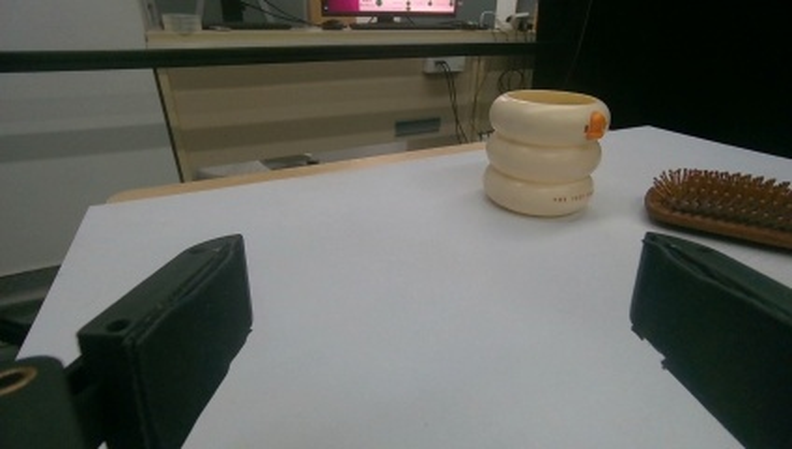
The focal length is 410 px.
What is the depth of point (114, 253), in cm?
30.7
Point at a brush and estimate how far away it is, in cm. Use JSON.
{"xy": [720, 204], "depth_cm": 34.4}
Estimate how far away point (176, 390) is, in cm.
6.5
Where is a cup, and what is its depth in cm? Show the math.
Location: (546, 152)
Endpoints: (486, 147), (601, 159)
Apparent span = sqrt((601 - 486)^2 + (159 - 147)^2) = 116 px
Physical span: about 10.0 cm
Distance = focal length * physical span / apparent span = 410 * 10.0 / 116 = 35.3 cm
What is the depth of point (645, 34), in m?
1.394
